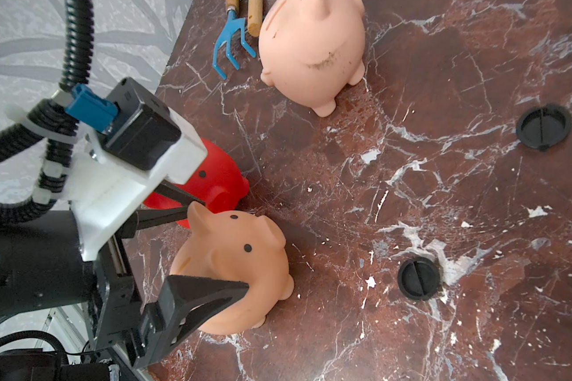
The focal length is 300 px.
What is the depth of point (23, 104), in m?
0.530
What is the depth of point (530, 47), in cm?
26.0
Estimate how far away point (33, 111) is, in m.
0.139
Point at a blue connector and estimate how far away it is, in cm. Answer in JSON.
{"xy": [96, 111], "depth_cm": 14.6}
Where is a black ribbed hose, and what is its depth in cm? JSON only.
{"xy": [49, 121], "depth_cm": 14.0}
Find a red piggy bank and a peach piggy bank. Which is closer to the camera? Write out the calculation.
Red piggy bank: at (217, 183), depth ≈ 33.9 cm
Peach piggy bank: at (311, 34), depth ≈ 28.3 cm
Comparison: 28.3 < 33.9
Closer to the camera: peach piggy bank
